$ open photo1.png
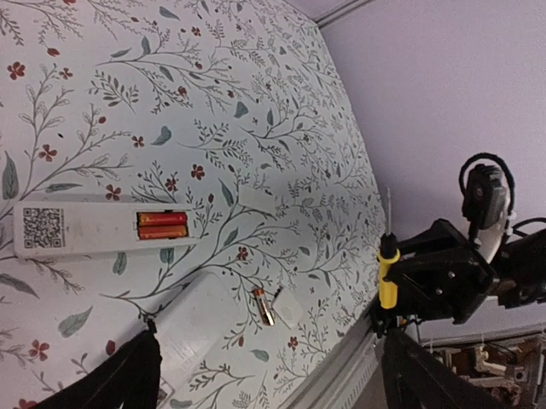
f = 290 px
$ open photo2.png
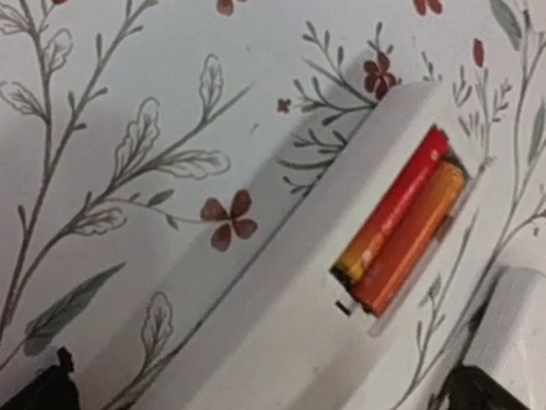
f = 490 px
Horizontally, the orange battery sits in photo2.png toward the right.
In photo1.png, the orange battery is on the left.
